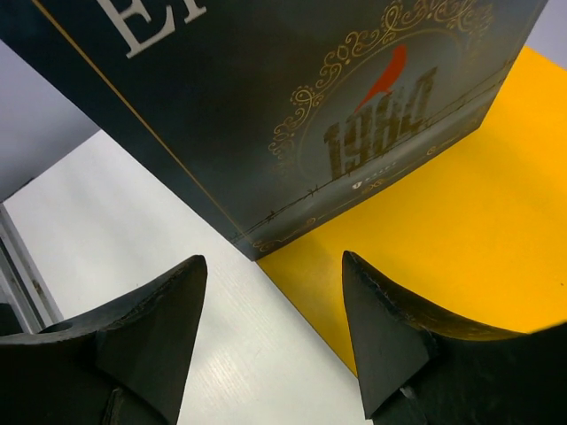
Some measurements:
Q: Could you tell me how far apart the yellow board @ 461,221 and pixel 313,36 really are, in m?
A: About 0.141 m
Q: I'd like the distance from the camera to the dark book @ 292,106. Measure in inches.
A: About 3.9 in
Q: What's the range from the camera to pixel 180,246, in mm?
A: About 484 mm
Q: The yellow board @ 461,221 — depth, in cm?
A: About 18.3 cm
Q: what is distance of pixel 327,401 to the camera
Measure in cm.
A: About 40.3 cm
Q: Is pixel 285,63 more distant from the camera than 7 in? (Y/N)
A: N
